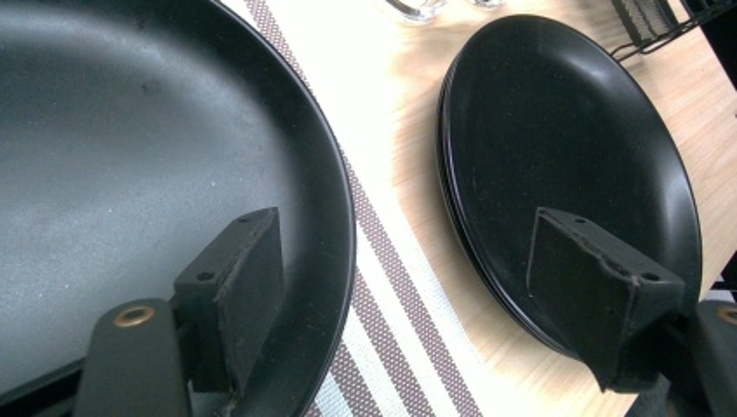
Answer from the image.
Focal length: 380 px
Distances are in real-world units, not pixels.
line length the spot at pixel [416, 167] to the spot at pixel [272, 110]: 9 cm
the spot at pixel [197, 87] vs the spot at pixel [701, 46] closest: the spot at pixel [197, 87]
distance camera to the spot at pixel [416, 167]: 21 cm
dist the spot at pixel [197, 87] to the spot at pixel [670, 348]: 17 cm
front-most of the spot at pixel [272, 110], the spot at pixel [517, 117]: the spot at pixel [272, 110]
